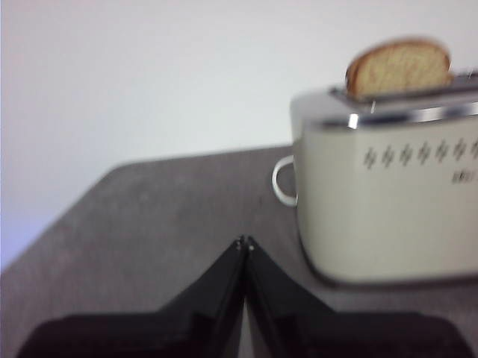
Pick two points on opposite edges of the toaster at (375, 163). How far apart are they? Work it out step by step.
Real span ≈ 17.6 cm
Edge pixels: (373, 96), (380, 283)
Span in pixels = √((380 - 373)² + (283 - 96)²) = 187 px
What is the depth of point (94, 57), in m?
0.713
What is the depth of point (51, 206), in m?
0.839
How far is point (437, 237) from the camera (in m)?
0.298
